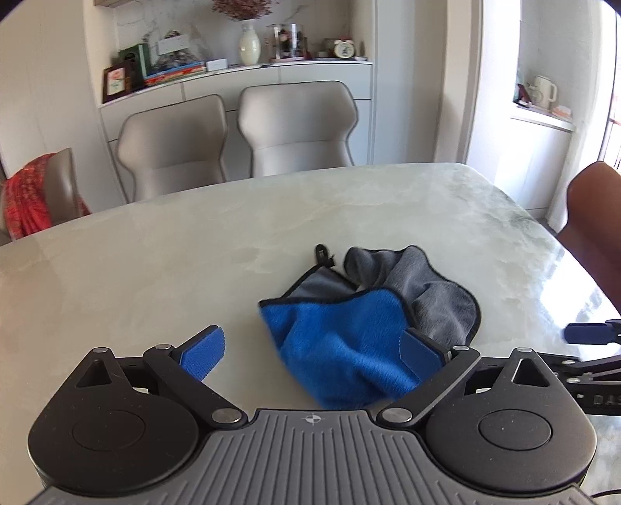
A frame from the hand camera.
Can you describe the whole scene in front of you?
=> I'm looking across a pale, marble-patterned table with a crumpled two-tone cloth lying on it, just beyond my gripper. Several chairs stand around the table, and behind it there is a built-in cabinet with books, a vase and a small clock on top. To the right, an opening leads to another counter with a kettle on it.
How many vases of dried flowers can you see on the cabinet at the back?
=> I can see one vase of dried flowers there.
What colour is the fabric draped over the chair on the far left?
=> The fabric draped over that chair is red.
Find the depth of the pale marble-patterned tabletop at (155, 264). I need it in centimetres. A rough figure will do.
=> 38 cm.
